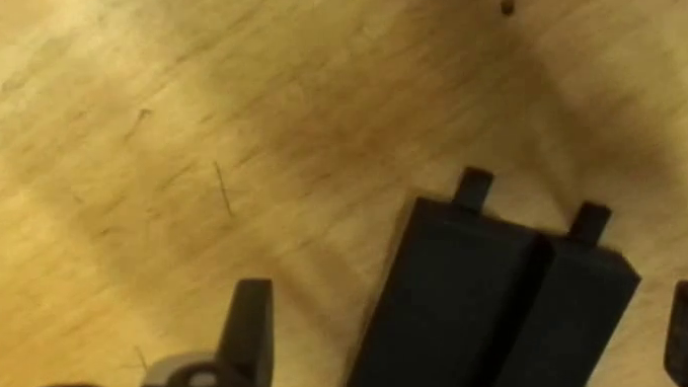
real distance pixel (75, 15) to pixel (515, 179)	12.4 centimeters.
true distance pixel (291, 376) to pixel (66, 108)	10.4 centimeters.
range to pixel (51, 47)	19.4 centimeters.
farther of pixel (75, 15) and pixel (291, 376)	Pixel (291, 376).
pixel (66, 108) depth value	20.0 centimeters.
